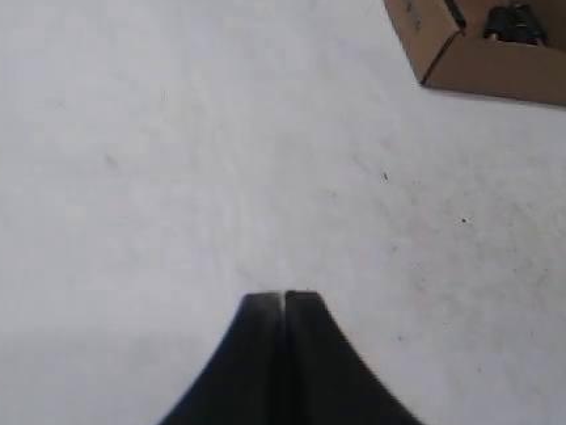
**What's the range from the camera to the surface at <75, 374>?**
25.9 cm

**What's the range from the camera to the surface at <556, 42>?**
51.1 cm

**What's the range from the camera to the surface at <142, 143>?**
33.8 cm

**What's the range from the camera to the surface at <241, 222>?**
32.8 cm

**What's the range from the camera to the surface at <360, 315>?**
31.8 cm

**What's the range from the camera to the surface at <102, 131>?**
33.3 cm

**how far between the surface at <556, 42> and the surface at <418, 112>**
16.5 cm

